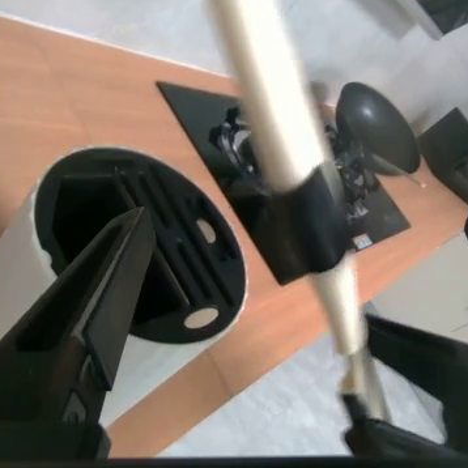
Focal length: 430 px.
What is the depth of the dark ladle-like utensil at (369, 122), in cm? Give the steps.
Real size ≈ 28.7 cm
Edges: (342, 90), (410, 171)
Size in the image = √((410 − 342)² + (171 − 90)²) = 106 px
Distance from the camera = focal length × real size ÷ size in the image = 430 × 28.7 ÷ 106 = 116.4 cm
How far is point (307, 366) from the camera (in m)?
1.797
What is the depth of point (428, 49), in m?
1.273
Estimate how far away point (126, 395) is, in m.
0.252
